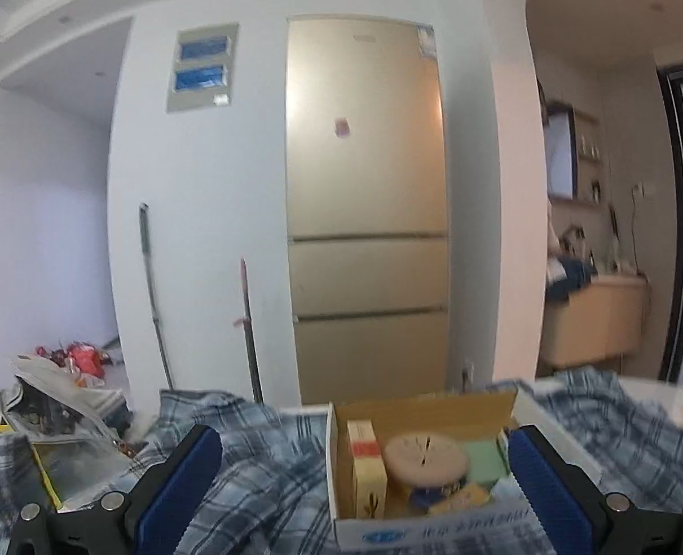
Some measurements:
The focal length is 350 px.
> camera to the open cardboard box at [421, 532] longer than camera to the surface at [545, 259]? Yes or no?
no
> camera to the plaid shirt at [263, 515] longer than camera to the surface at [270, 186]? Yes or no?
no
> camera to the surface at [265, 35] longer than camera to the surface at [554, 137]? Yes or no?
no
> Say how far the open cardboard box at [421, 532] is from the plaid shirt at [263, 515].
The 3D distance between the open cardboard box at [421, 532] and the plaid shirt at [263, 515] comes to 0.4 ft.
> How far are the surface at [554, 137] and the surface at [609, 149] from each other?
Measured in 3D, the distance from the surface at [554, 137] to the surface at [609, 149] is 1.5 ft.
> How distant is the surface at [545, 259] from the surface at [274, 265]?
The real-world distance between the surface at [274, 265] and the surface at [545, 259] is approximately 3.9 ft.
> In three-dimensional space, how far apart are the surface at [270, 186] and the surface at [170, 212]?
Measured in 3D, the distance from the surface at [270, 186] to the surface at [170, 212] is 1.6 ft.
